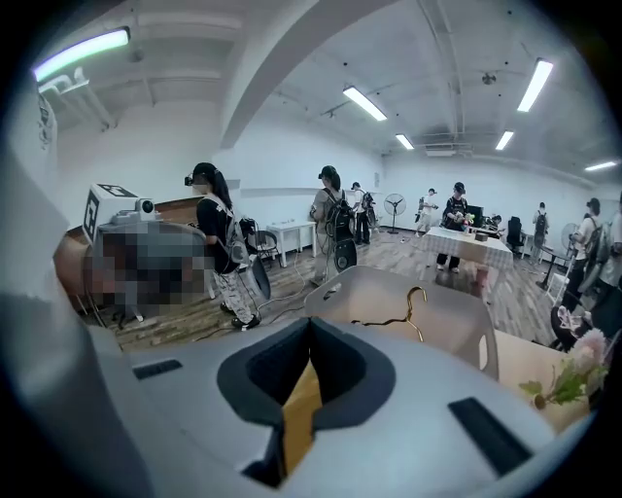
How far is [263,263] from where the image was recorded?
2.93 m

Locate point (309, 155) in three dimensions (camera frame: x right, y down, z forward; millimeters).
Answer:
(-13, -2102, 3033)

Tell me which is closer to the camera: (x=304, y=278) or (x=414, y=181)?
(x=304, y=278)

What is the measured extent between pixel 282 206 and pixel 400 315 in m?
2.99

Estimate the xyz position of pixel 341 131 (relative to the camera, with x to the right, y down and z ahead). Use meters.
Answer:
(0.871, -3.178, 3.386)

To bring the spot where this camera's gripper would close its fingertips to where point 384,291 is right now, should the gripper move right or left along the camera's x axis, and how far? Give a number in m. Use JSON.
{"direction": "right", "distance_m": 0.229}

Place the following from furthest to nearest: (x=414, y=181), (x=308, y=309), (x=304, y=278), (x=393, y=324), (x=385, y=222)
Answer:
(x=385, y=222) > (x=414, y=181) > (x=304, y=278) > (x=393, y=324) > (x=308, y=309)

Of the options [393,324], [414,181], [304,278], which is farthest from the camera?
[414,181]

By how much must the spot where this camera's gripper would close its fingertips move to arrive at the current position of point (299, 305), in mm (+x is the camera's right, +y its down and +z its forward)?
(-123, 695, 1663)

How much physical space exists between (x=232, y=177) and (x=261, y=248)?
139.8 cm

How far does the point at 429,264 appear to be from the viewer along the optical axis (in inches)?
97.66

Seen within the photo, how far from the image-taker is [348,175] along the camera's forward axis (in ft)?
13.03

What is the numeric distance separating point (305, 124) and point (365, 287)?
368.9 centimetres

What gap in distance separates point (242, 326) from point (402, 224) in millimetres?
6018

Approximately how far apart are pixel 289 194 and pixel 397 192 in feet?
14.58

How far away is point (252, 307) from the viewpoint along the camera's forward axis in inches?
67.76

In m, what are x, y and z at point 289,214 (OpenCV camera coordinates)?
(-0.465, -0.716, 3.176)

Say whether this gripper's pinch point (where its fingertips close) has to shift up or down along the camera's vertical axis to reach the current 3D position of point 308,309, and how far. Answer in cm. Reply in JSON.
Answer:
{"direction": "down", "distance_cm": 8.2}

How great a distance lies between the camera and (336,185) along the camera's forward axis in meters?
1.56

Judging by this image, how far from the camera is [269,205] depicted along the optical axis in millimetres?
2842

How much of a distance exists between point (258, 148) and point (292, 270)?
7.771 feet

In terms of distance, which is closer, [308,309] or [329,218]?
[308,309]

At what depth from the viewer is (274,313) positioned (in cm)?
163.1

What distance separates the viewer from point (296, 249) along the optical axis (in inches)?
138.59

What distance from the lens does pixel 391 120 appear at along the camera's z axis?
2826 mm

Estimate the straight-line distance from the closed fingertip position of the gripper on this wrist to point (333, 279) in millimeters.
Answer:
274

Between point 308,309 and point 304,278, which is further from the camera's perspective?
point 304,278
